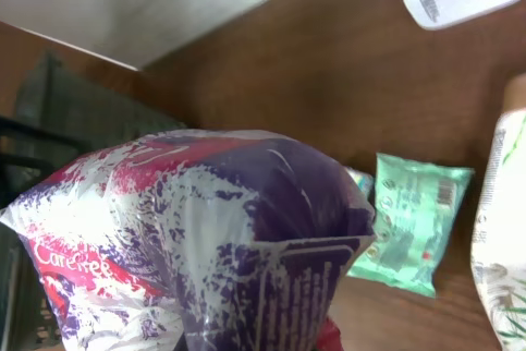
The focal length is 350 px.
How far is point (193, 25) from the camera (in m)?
0.696
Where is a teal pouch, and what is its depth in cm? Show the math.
Location: (420, 189)
Edge pixels: (393, 286), (425, 163)
Size in the image = sqrt((425 - 393)**2 + (286 - 163)**2) = 127 px
Actual size ~ 11.4 cm
Depth = focal length * actual size / size in the image = 350 * 11.4 / 127 = 31.4 cm
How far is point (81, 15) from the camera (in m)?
0.724
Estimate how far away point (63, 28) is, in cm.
78.1
